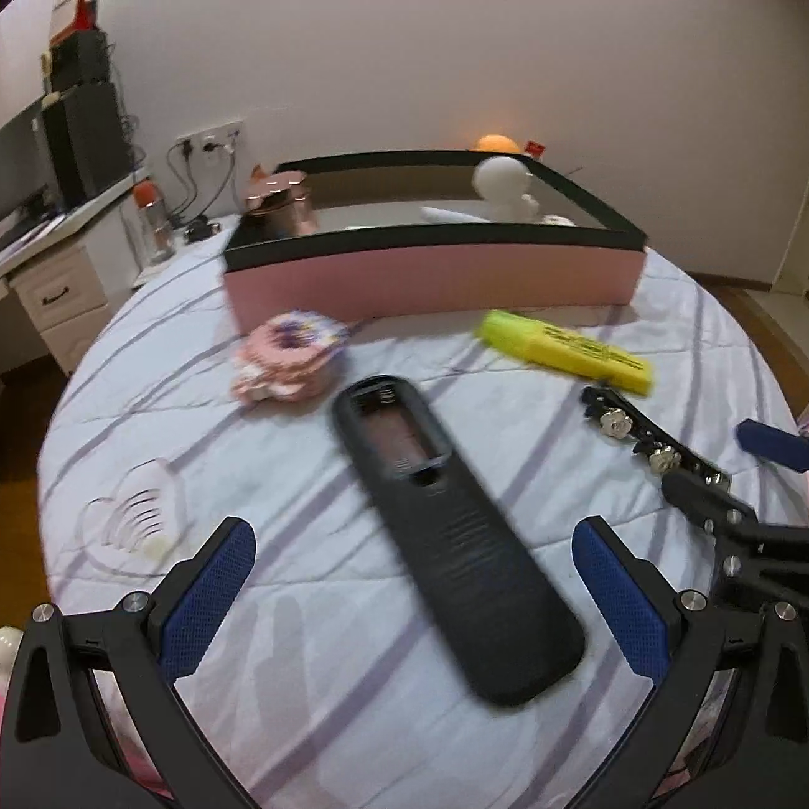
Which is the more faraway one, the dark remote casing at (x=451, y=542) or the copper-coloured tin at (x=280, y=203)?

The copper-coloured tin

What's the 3D distance the dark remote casing at (x=451, y=542) to the copper-coloured tin at (x=280, y=203), in inches? Round it.

9 inches

More than 2.1 inches wide: is that true of the dark remote casing at (x=451, y=542)?

No

